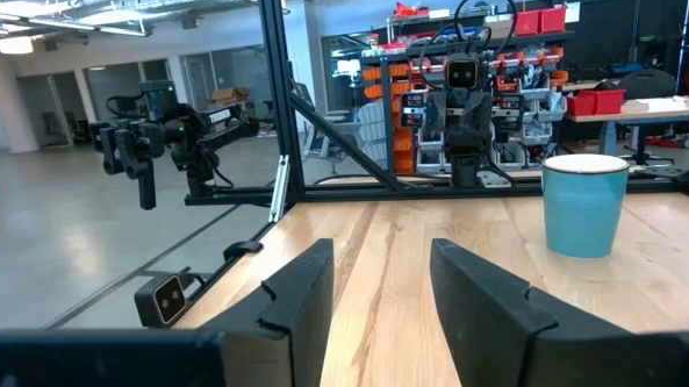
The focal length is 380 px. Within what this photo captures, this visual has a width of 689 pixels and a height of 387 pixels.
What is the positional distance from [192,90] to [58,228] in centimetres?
243.0

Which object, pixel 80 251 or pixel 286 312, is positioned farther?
pixel 80 251

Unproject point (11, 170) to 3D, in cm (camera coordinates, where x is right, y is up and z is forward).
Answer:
(-485.8, 33.9, 540.5)

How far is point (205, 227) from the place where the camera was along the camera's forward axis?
3.008 meters

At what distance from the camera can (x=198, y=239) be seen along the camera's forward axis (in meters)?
2.934

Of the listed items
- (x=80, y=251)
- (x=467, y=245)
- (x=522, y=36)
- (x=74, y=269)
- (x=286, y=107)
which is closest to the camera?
(x=467, y=245)

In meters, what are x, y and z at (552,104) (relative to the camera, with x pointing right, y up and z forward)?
(1.109, 0.477, 1.985)

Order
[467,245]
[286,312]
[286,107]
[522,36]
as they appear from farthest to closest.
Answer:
[522,36]
[286,107]
[467,245]
[286,312]

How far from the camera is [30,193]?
4711 millimetres

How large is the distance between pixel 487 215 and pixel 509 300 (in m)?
0.616

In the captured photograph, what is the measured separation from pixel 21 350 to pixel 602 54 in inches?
184.94

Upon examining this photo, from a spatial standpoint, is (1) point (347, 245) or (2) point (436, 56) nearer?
(1) point (347, 245)

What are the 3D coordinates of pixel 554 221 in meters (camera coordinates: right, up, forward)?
(0.273, -0.036, 0.486)

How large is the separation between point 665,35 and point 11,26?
749.9 cm

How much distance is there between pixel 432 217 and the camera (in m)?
0.658

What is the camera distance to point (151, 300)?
401 mm

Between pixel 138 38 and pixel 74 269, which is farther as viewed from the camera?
pixel 138 38

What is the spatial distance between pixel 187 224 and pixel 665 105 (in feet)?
11.260

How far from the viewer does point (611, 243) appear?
0.475 m

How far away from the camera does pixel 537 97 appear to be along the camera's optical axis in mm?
1999

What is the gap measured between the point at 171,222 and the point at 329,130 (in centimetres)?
298.7

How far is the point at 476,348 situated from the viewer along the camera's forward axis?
7.8cm

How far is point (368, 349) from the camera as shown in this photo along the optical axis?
35.7cm
